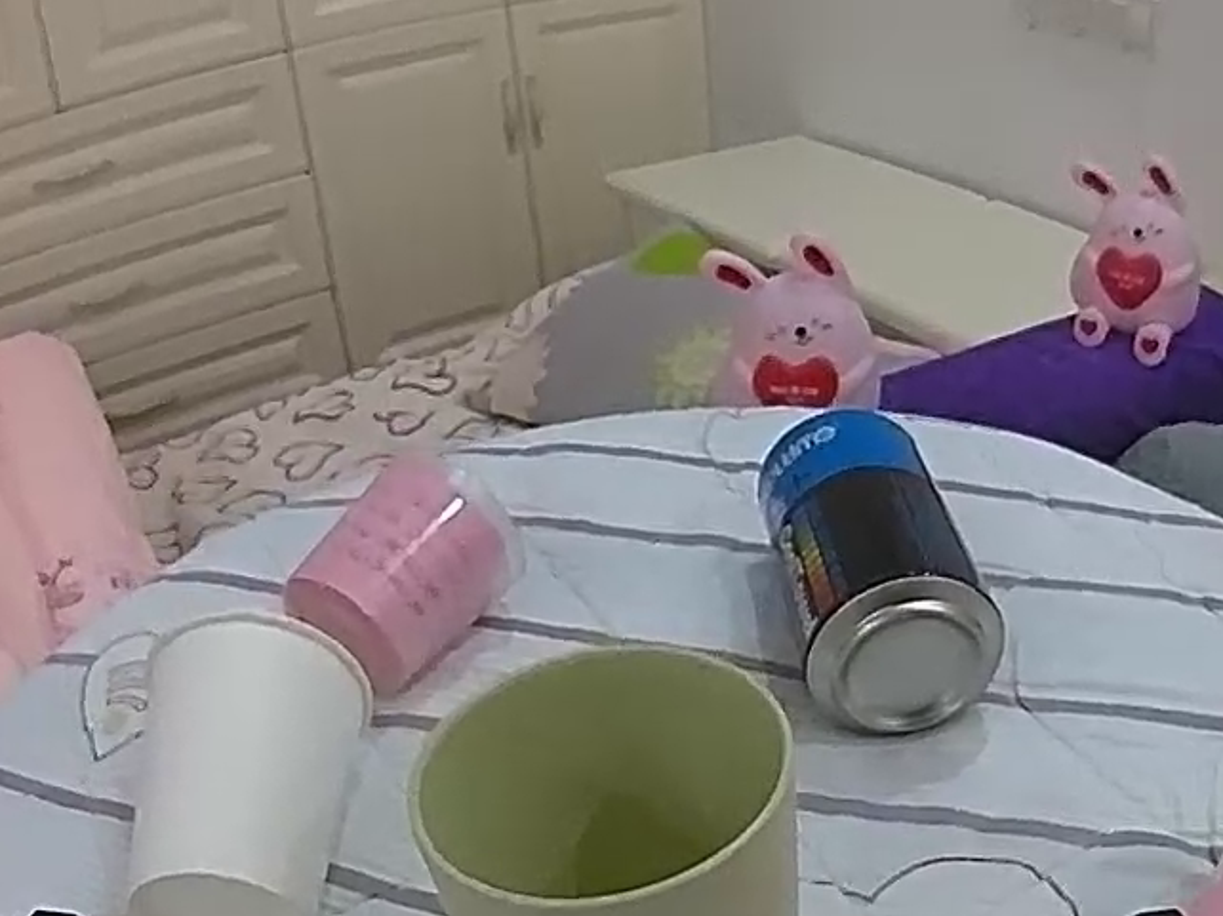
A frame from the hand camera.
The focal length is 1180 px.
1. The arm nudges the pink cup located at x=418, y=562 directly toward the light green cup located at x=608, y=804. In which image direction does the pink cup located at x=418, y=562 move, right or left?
right
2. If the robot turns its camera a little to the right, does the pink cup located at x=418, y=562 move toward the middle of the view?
no
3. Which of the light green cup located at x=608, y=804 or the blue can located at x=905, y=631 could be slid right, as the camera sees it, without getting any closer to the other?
the blue can
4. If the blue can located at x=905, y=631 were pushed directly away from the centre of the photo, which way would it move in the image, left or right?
right
